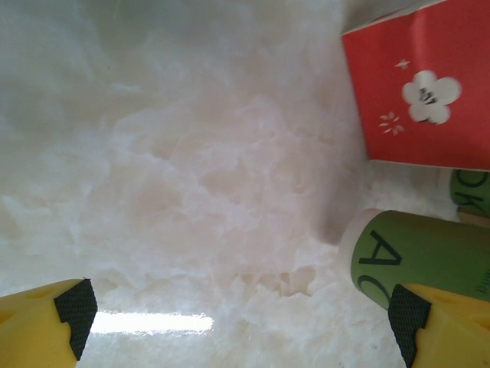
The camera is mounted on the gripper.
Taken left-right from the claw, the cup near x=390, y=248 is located 9.1 centimeters right.
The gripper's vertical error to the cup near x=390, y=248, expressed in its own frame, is 4.3 centimeters down.
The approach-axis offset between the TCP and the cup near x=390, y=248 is 8.0 centimeters.
